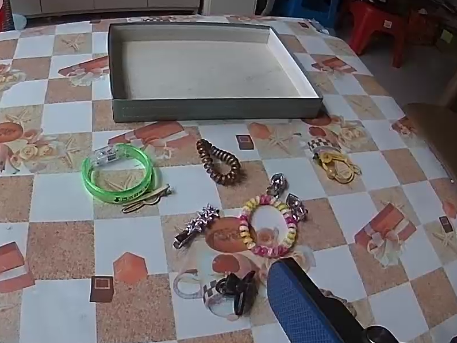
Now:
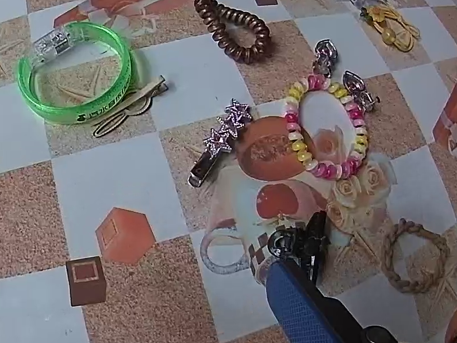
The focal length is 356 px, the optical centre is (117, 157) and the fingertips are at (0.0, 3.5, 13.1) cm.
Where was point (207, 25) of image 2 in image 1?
[201, 158]
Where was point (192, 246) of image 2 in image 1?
[169, 280]
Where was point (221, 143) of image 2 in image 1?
[196, 226]
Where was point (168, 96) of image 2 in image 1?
[170, 197]
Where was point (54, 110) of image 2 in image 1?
[101, 191]
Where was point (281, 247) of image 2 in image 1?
[224, 289]
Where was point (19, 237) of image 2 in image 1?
[65, 258]
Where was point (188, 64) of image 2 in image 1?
[186, 181]
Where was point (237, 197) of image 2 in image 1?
[200, 258]
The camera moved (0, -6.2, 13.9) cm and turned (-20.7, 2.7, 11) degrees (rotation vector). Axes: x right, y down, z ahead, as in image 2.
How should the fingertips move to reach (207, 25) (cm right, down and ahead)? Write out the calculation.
Match in image 1: (201, 158)
Lens distortion: too large to triangulate
Depth ≈ 22.2 cm
Right of the camera ≈ 6.1 cm
Down from the camera ≈ -8.8 cm
Offset = (right, down, depth) - fingertips = (6.1, -8.8, 22.2) - (0.0, 3.5, 13.1) = (6.1, -12.3, 9.1) cm
Between the fingers? no
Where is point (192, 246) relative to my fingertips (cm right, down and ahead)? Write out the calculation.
Match in image 1: (169, 280)
Lens distortion: small
Without the rotation = (169, 280) rotated by (20.7, -2.7, -11) degrees = (159, 137)
Parallax in y = 137 - 246 = -109 px
Pixels from centre = 137 - 157 = -20 px
Depth = (focal length * move down - pixels from centre * move ahead) / parallax = (356 * (-6.2) - (-20) * 13.9) / (-109) = (-2207.2 - (-278)) / (-109) = -1929.2 / (-109) = 17.7 cm
Right of the camera ≈ 3.9 cm
Down from the camera ≈ 4.6 cm
Offset = (right, down, depth) - fingertips = (3.9, 4.6, 17.7) - (0.0, 3.5, 13.1) = (3.9, 1.1, 4.6) cm
Between the fingers? no
